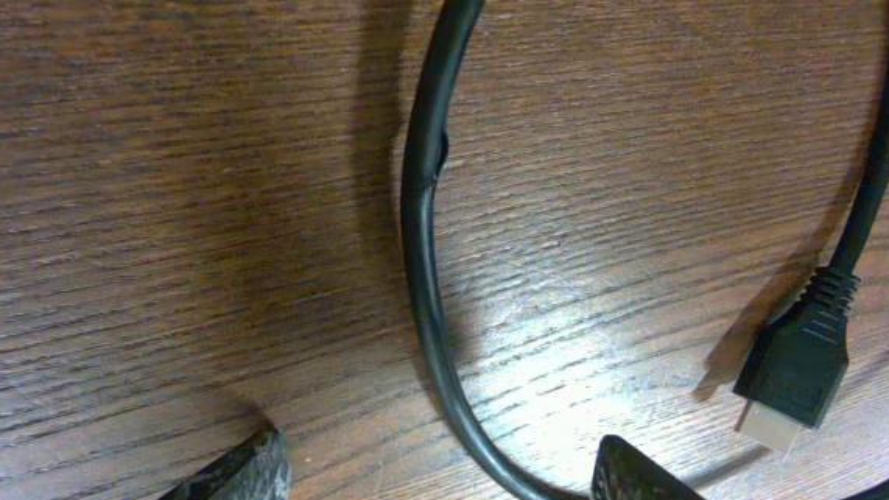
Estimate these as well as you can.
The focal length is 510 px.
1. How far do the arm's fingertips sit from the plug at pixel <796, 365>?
About 104 millimeters
